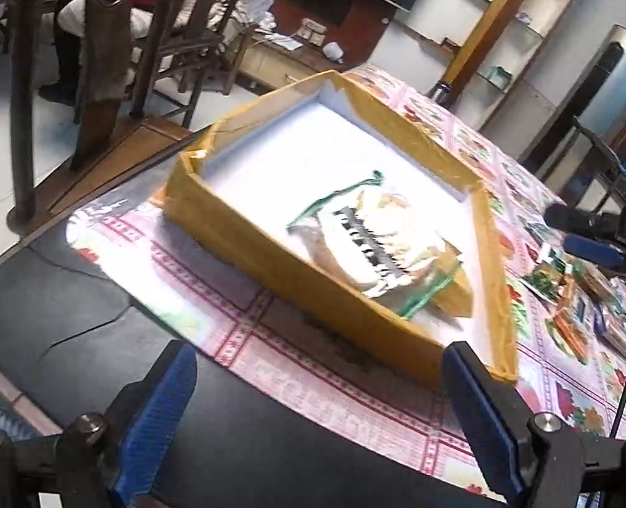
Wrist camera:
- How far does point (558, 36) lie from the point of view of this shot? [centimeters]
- Around 177.0 centimeters.
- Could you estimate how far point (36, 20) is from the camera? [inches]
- The camera is 10.5 inches from point (36, 20).
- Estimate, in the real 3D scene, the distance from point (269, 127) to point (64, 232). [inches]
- roughly 7.8 inches
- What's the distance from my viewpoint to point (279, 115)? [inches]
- Estimated at 12.9 inches.
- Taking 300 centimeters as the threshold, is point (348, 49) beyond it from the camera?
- No
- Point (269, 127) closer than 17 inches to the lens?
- Yes
